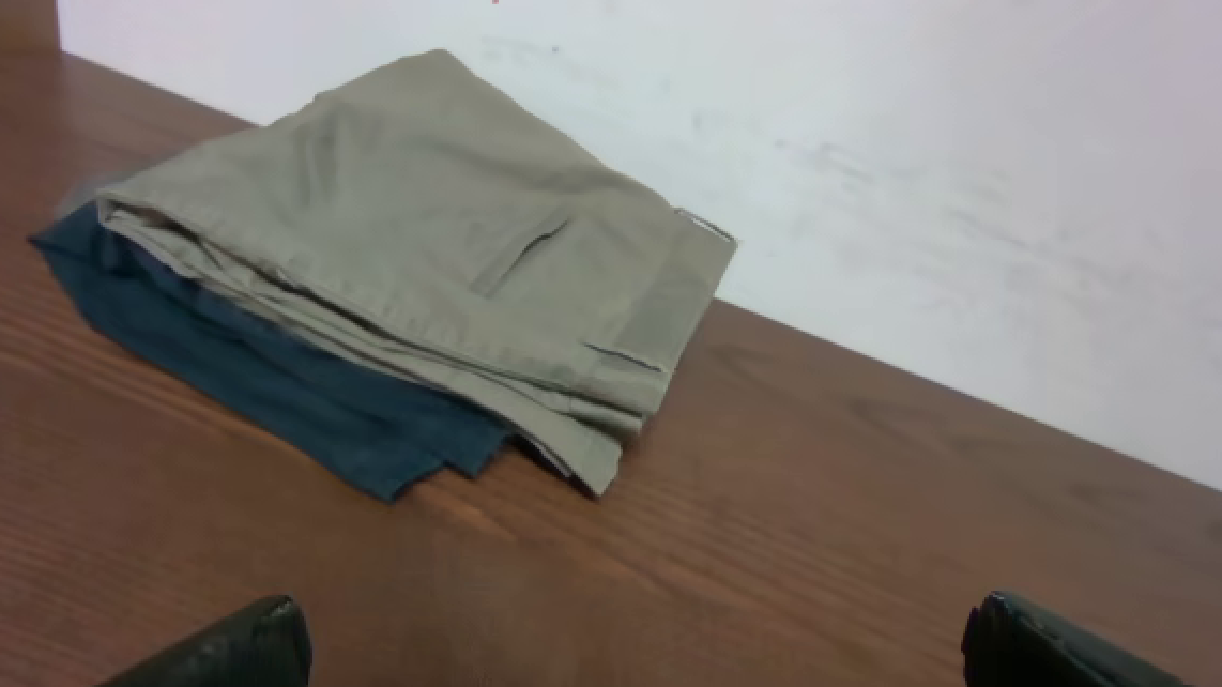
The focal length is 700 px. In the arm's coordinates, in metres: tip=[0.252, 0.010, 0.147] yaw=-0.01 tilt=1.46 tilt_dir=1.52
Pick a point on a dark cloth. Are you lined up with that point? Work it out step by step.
Dark cloth: at (371, 424)
Going straight down, the gripper lands: below the image
Gap right in the image ≈ -0.078 m
Gap up in the image ≈ 0.195 m
Image right, in the arm's axes = (cos(yaw), sin(yaw)) = (cos(-0.01), sin(-0.01)) = (1.000, -0.010)
Image up, in the arm's axes = (-sin(yaw), cos(yaw)) = (0.010, 1.000)
Move = gap right × image right + gap up × image up = -0.078 × (1.000, -0.010) + 0.195 × (0.010, 1.000) = (-0.076, 0.196) m
Target = tip + move = (0.252, 0.010) + (-0.076, 0.196) = (0.176, 0.206) m
Length of the move = √((-0.076)² + 0.196²) = 0.210 m
Lined up (within 0.02 m)? 0.210 ≥ 0.02, so no
